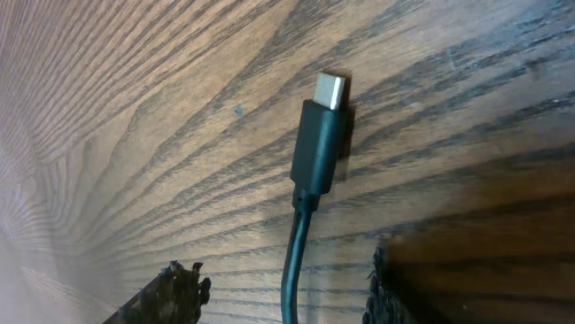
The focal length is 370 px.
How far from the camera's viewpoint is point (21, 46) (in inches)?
9.24

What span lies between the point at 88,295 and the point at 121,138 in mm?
246

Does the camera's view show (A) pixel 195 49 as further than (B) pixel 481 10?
Yes

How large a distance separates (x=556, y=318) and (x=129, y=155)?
170 millimetres

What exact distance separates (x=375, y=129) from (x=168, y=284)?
56 mm

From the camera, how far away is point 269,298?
0.456 feet

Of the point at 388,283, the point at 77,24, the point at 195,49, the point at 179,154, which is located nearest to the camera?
the point at 388,283

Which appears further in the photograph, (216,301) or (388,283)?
(216,301)

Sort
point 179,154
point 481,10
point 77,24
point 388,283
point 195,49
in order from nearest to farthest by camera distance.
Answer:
1. point 481,10
2. point 388,283
3. point 195,49
4. point 179,154
5. point 77,24

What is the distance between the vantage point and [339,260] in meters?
0.107

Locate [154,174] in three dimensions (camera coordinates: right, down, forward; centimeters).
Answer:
(-6.0, 0.5, 16.7)

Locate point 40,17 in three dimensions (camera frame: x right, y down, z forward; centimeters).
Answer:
(-13.2, -7.7, 19.5)

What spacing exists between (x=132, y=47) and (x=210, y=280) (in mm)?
103

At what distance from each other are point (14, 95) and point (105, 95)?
173 mm

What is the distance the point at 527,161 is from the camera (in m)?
0.066

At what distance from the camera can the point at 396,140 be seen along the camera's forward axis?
82 mm

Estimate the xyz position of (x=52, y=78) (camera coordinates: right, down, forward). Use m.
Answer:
(-0.138, -0.049, 0.216)

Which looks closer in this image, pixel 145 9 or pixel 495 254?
pixel 495 254

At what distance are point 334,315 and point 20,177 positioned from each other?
1.310 feet

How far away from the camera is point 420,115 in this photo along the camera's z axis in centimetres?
7.6

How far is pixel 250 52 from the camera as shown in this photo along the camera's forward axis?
10.1 centimetres

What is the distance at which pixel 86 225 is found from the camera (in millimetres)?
274

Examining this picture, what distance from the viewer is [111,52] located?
15.5 centimetres
